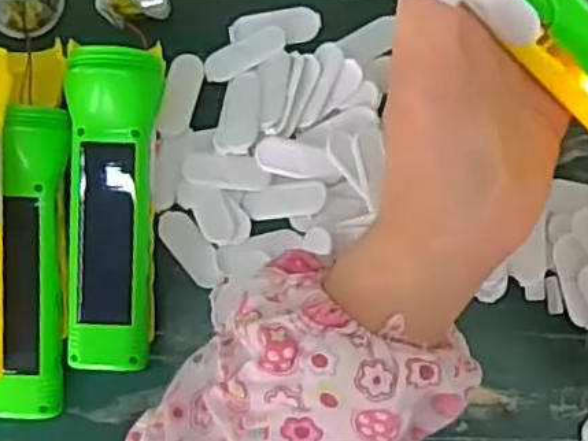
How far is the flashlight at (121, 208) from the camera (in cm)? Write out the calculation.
Edges: (114, 46), (114, 371)
Physical size ≈ 17.0 cm
Apparent size = 371 - 46 = 325 px
Focal length ≈ 770 px
Distance from the camera = focal length × physical size / apparent size = 770 × 17.0 / 325 = 40.3 cm
